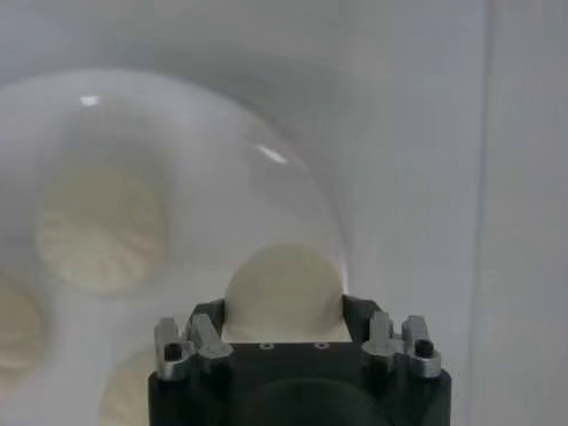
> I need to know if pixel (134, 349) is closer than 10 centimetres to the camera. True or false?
false
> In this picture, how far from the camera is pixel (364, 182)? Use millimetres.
332 millimetres
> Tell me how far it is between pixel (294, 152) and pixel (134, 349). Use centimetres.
17.9 centimetres
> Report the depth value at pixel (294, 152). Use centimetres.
28.0 centimetres
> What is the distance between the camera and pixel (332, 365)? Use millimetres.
151 millimetres
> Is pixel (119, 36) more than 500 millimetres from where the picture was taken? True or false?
false
